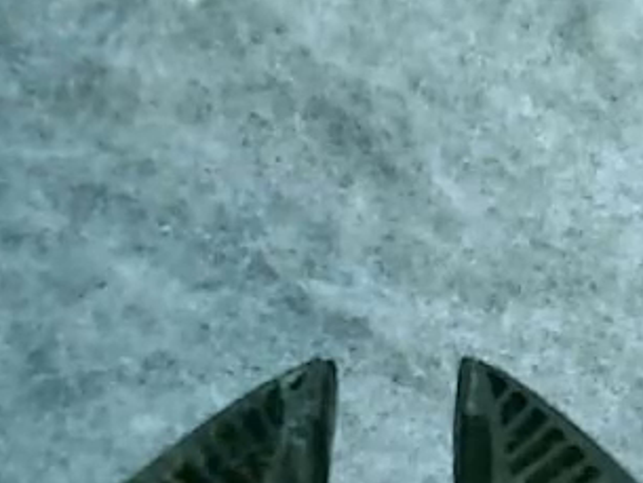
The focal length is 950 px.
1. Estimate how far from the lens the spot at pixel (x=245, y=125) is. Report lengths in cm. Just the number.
14.2
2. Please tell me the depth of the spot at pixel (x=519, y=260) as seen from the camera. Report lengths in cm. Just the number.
14.8
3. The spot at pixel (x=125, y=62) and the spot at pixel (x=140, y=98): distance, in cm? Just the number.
0.6
